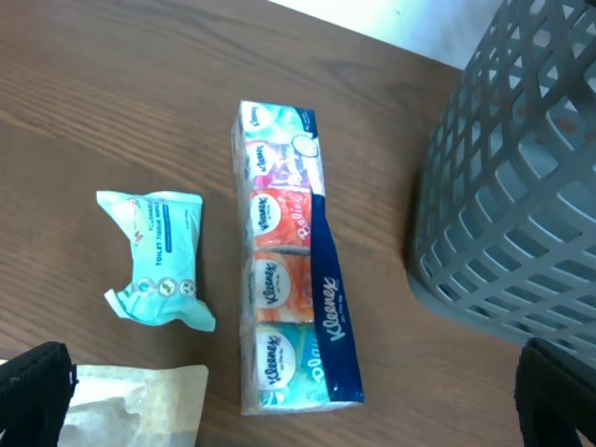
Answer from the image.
The spot at (x=25, y=82) — depth? The spot at (x=25, y=82) sits about 0.390 m away.
For the spot at (x=447, y=78) and the spot at (x=427, y=288), how much farther from the camera is the first? By about 0.229 m.
Farther one, the spot at (x=451, y=77) or the spot at (x=282, y=229)? The farther one is the spot at (x=451, y=77).
In this image, which is closer: the spot at (x=397, y=311) or the spot at (x=195, y=409)? It's the spot at (x=195, y=409).
